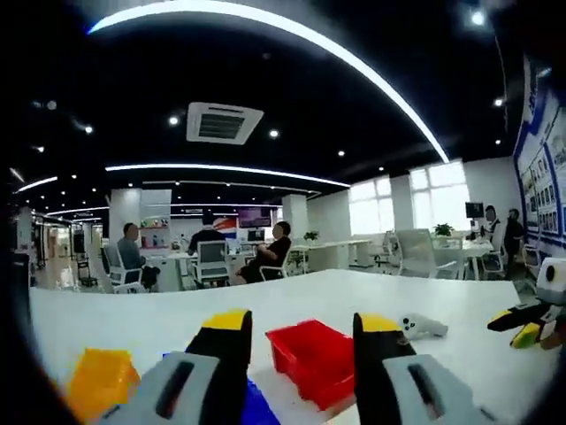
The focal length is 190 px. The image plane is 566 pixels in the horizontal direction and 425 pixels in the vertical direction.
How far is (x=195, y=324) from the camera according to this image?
1.486 feet

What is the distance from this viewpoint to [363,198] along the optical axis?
5177 millimetres

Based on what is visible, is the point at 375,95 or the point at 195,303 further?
the point at 375,95

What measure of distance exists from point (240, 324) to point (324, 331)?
0.286 metres

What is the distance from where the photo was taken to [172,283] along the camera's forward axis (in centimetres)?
238.3

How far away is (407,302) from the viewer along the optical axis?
53.3cm

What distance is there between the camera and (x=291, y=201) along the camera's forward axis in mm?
5728

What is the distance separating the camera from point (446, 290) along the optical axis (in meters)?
0.533

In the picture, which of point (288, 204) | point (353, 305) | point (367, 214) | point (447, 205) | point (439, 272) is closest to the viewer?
point (353, 305)

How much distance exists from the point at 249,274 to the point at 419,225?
13.354ft

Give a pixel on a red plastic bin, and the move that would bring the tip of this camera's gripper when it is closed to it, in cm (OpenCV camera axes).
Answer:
[313,359], offset (3.7, 20.7, 18.1)

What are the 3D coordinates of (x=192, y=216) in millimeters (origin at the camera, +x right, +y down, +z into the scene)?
(-3129, -381, 5003)

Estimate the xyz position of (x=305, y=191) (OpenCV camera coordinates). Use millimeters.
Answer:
(300, -1196, 5897)

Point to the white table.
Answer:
[133,314]

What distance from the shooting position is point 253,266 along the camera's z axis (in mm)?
2383

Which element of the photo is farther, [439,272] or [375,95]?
[375,95]

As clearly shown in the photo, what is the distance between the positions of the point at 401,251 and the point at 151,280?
312.0 centimetres

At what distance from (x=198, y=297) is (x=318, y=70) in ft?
7.660

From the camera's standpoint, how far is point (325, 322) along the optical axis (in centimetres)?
48.8
